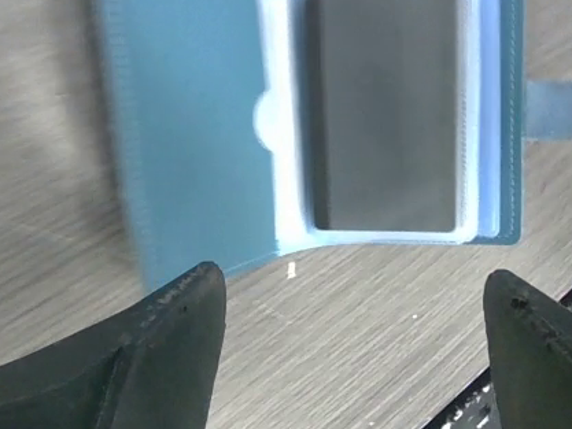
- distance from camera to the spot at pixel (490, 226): 8.2 inches
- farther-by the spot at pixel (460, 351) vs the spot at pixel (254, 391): 2.0 inches
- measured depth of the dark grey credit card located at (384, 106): 8.1 inches
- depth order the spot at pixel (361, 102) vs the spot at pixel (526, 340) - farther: The spot at pixel (361, 102)
